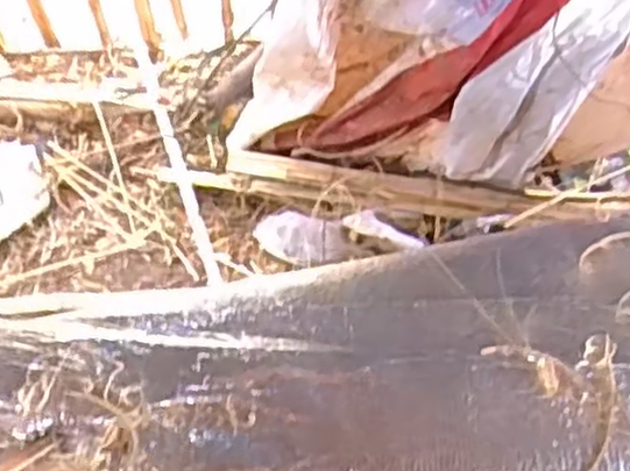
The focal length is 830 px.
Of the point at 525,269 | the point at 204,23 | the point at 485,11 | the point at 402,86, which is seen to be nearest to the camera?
the point at 525,269

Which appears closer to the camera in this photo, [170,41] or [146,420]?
[146,420]

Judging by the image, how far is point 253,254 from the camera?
4.262 feet

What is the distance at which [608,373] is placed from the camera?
1.870 ft

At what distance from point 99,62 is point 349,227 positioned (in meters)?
0.589

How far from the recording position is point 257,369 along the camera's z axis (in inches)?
22.58

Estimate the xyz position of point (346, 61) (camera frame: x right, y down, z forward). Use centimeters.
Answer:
(4.6, -25.3, 124.8)

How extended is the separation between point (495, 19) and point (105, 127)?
0.686m

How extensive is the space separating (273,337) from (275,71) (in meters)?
0.704

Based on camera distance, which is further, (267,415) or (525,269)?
(525,269)

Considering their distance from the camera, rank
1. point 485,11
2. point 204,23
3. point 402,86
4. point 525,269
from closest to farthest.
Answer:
point 525,269, point 485,11, point 402,86, point 204,23

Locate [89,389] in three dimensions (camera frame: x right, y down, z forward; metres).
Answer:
(-0.157, 0.107, 0.568)

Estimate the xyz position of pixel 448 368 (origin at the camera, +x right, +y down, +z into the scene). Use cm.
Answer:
(9.4, 9.4, 57.6)

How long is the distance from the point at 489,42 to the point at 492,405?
0.613 m

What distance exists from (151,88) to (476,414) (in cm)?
102.9

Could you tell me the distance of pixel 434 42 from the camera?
1142 mm

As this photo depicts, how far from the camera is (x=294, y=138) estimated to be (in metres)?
1.347

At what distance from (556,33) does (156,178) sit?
668 mm

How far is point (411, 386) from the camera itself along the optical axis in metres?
0.566

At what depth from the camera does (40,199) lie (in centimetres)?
139.2

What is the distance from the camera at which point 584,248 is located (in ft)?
2.150

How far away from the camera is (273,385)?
1.858 ft
